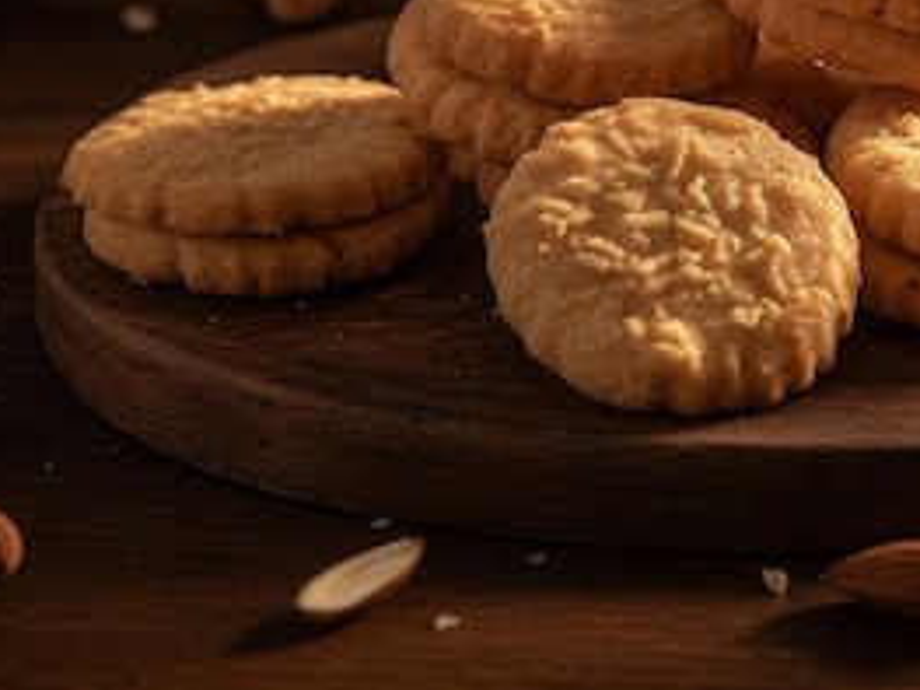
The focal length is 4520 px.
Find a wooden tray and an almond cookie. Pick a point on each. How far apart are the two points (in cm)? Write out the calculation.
Wooden tray: at (760, 474), depth ~ 58.2 cm
Almond cookie: at (253, 155), depth ~ 63.1 cm
Offset in the image plane ~ 8.0 cm
Depth offset = 63.1 - 58.2 = 4.9 cm
Straight-line distance = sqrt(offset in the image plane**2 + depth offset**2) = sqrt(8.0**2 + 4.9**2) = 9.4 cm
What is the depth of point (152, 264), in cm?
62.4
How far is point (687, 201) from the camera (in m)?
0.60
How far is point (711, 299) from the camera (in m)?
0.59
